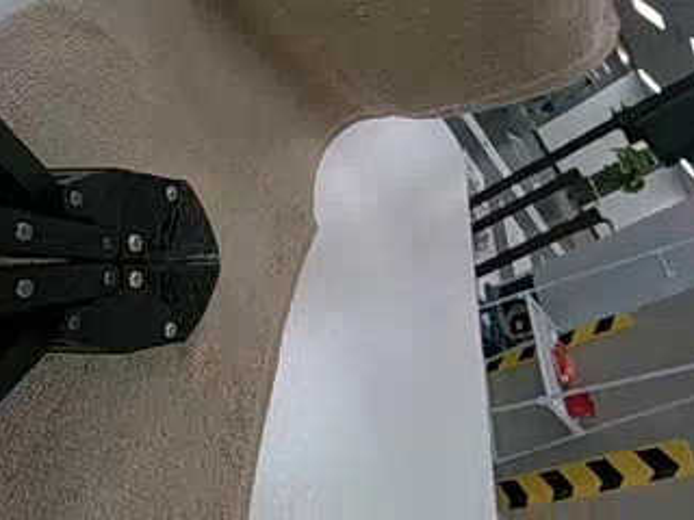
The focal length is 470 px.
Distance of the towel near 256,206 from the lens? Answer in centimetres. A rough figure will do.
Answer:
about 28 cm
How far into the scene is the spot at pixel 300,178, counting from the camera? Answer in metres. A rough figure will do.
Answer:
about 0.32 m
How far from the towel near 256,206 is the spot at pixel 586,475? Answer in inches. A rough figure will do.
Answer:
about 78 in
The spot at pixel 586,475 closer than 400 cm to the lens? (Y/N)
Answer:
Y
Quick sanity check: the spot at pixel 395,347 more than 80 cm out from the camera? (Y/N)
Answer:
N
